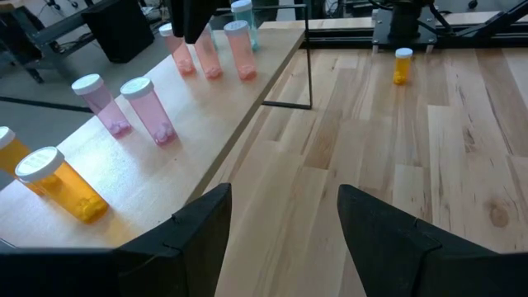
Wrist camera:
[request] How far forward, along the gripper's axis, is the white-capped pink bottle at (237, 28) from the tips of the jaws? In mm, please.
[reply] 236 millimetres.
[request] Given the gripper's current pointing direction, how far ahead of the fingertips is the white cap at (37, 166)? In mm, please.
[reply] 59 millimetres.
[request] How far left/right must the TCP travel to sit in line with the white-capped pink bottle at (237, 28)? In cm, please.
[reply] Left by 4.3 centimetres.
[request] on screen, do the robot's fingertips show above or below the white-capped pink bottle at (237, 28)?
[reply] Below.
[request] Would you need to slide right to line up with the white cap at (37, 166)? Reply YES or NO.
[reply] NO.
